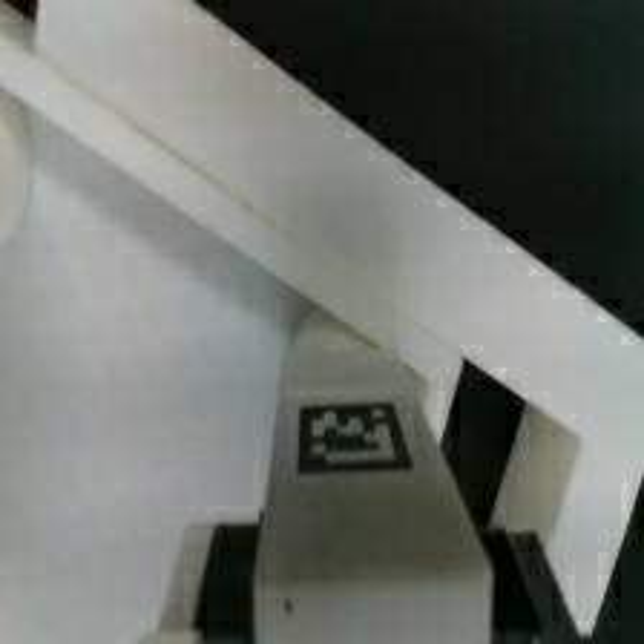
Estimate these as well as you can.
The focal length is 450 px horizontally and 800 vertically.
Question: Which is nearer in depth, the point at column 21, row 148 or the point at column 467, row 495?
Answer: point at column 21, row 148

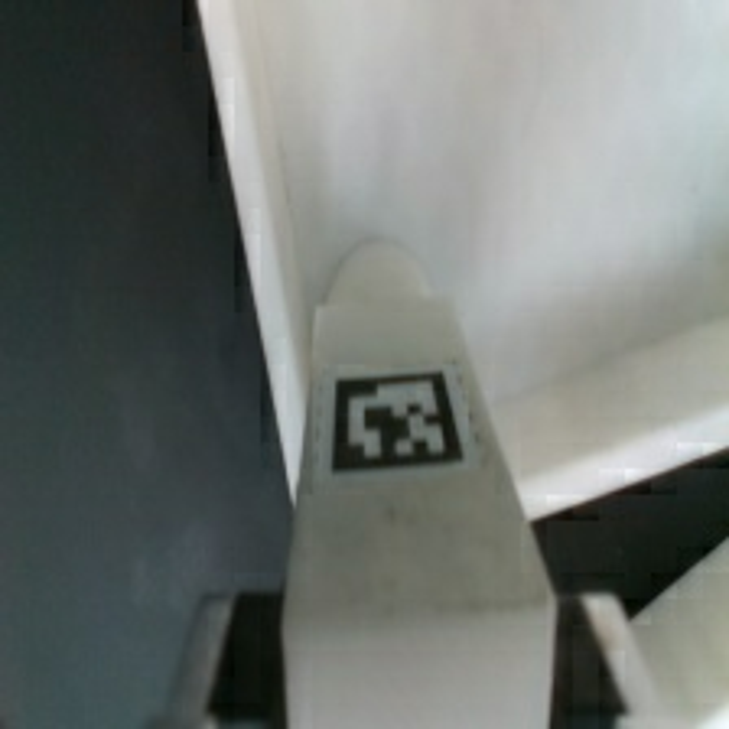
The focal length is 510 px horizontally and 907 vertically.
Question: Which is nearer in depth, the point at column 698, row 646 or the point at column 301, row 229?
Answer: point at column 301, row 229

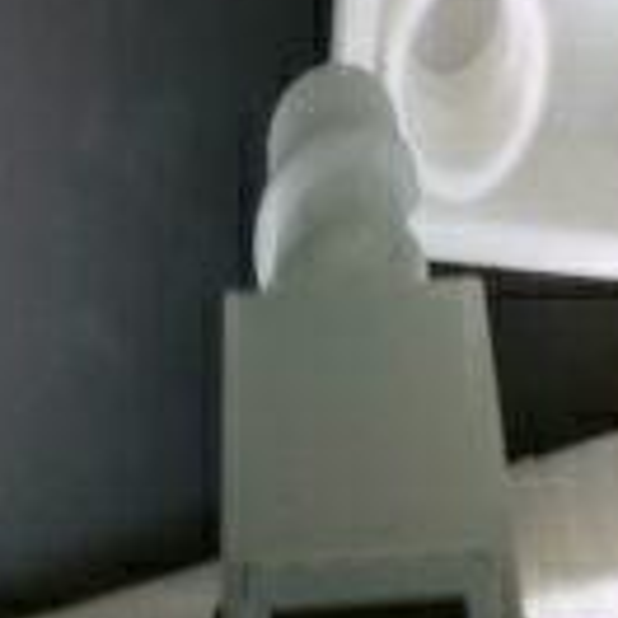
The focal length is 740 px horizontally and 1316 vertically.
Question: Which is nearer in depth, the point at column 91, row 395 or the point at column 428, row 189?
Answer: point at column 428, row 189

